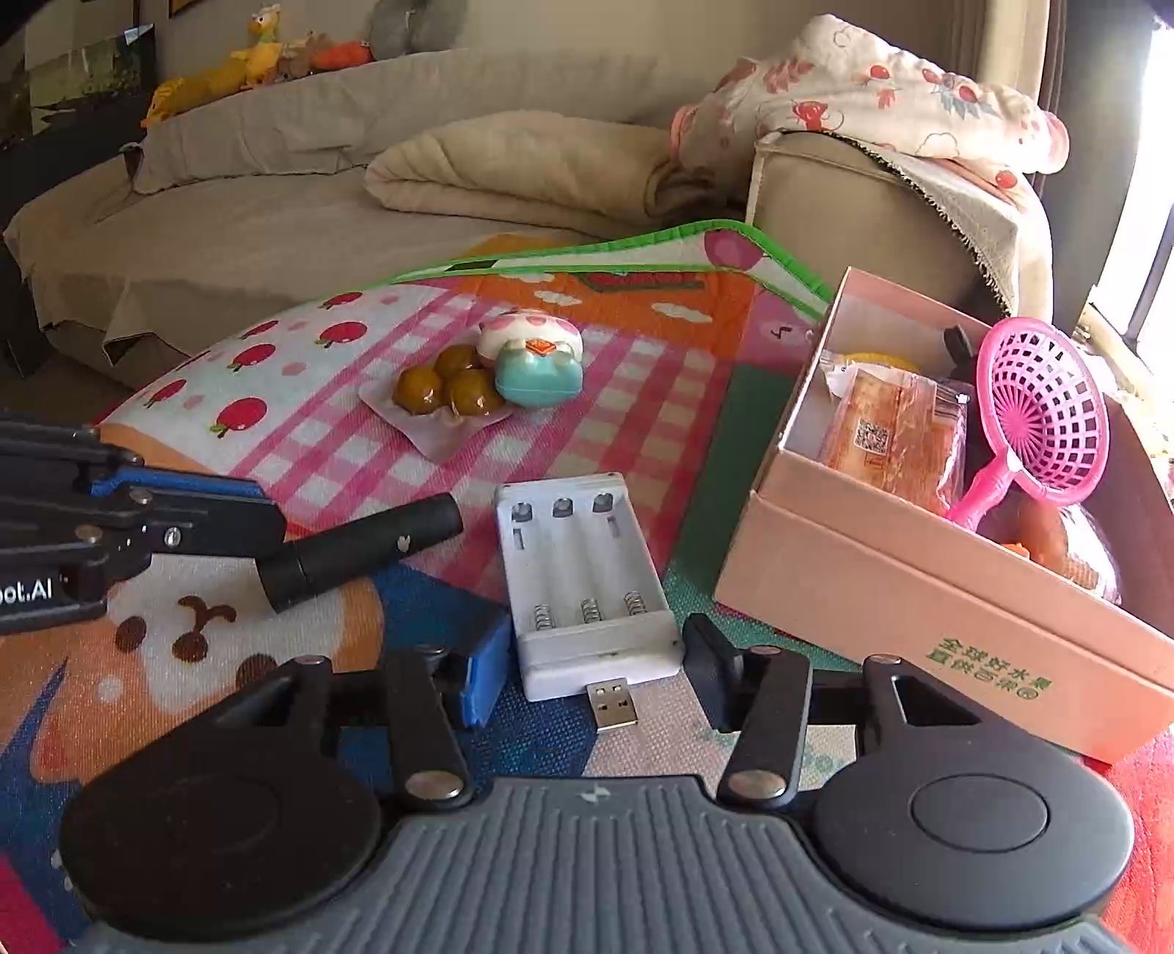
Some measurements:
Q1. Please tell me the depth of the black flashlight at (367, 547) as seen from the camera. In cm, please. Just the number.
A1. 16.8

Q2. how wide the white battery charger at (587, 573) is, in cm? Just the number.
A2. 4.3

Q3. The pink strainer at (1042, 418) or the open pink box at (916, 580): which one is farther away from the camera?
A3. pink strainer

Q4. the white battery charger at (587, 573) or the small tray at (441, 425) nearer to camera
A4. white battery charger

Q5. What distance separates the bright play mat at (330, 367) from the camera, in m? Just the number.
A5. 0.266

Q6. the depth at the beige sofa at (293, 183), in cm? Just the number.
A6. 97.5

